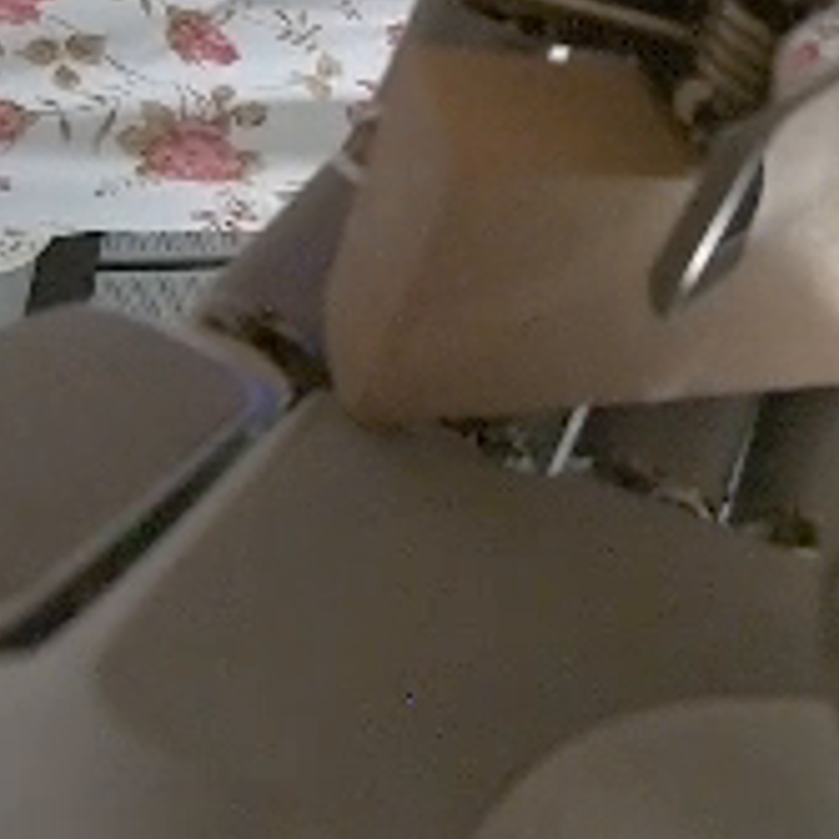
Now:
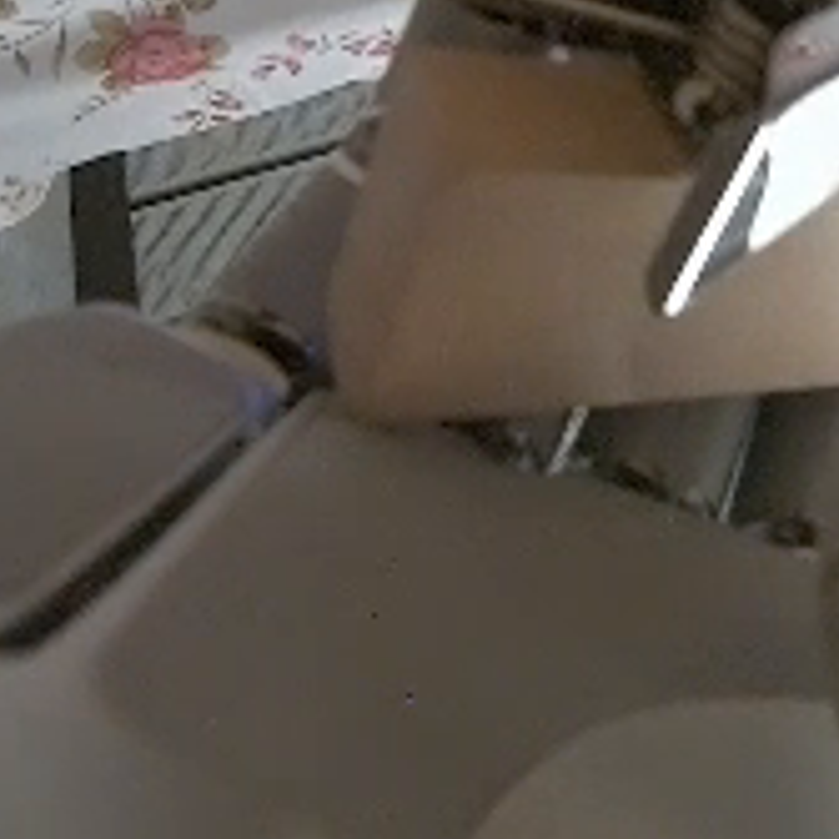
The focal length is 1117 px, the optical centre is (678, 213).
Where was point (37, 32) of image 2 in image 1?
[89, 106]
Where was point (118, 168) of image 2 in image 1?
[106, 244]
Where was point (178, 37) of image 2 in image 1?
[218, 144]
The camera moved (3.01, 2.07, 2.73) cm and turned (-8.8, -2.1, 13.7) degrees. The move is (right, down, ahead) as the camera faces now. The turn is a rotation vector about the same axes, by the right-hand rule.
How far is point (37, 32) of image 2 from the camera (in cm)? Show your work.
In image 1: (89, 106)
Lens distortion: small, but non-square pixels can throw off triangulation
Depth by eye ≈ 71.7 cm
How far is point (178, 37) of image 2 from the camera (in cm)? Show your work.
In image 1: (218, 144)
Lens distortion: small, but non-square pixels can throw off triangulation
Depth by eye ≈ 75.1 cm
